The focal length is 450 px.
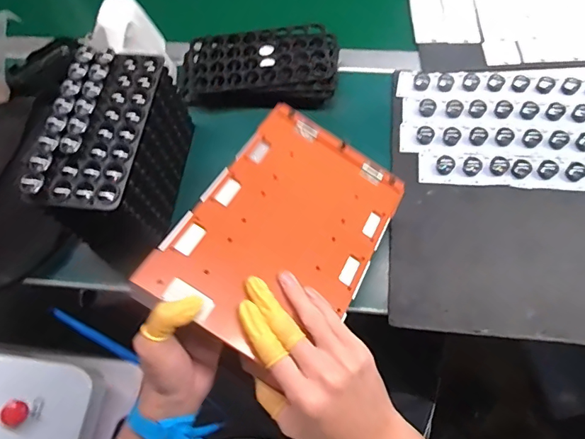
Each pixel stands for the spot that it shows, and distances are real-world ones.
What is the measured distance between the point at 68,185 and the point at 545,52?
2.131 feet

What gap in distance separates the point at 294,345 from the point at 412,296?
0.217m

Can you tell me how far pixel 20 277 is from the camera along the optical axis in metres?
0.560

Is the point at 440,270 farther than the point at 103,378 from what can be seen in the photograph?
No

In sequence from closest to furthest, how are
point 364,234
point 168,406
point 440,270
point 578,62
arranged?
point 168,406
point 364,234
point 440,270
point 578,62

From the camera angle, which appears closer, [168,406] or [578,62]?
[168,406]

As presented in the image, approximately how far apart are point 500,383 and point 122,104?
0.851 meters

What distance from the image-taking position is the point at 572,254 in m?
0.520

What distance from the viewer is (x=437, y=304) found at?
521mm

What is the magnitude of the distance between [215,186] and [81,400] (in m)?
0.406

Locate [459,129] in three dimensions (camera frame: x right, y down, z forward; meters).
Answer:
(0.224, -0.122, 0.592)

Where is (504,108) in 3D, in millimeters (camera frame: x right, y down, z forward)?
(283, -149, 586)

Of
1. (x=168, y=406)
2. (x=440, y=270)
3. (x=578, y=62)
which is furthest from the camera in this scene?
(x=578, y=62)

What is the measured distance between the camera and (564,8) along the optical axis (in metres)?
0.665

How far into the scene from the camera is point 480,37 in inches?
25.62

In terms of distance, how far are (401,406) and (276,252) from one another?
38.9 centimetres

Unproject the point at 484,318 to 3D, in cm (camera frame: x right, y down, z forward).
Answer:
(21.6, 11.0, 50.9)

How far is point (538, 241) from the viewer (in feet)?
1.739

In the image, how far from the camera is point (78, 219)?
1.901 feet

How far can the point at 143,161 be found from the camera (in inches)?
19.54

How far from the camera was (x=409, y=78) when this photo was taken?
0.635 m

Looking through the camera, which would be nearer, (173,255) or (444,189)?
(173,255)

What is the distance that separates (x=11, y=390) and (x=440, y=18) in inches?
30.96
